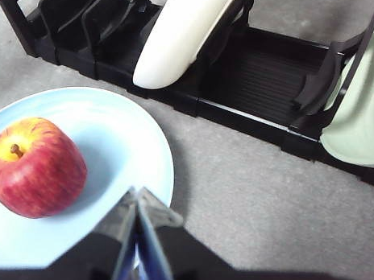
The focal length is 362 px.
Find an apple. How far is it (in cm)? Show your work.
Pixel: (33, 166)
Edge pixels: (1, 202), (68, 135)
Apparent size = sqrt((68 - 1)^2 + (202 - 135)^2) = 95 px
Real size: about 6.5 cm
Depth = focal length * real size / apparent size = 362 * 6.5 / 95 = 24.8 cm
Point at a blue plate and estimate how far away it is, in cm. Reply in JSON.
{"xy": [116, 138], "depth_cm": 32.9}
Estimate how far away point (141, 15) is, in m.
0.413
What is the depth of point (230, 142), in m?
0.312
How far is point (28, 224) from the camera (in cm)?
29.2
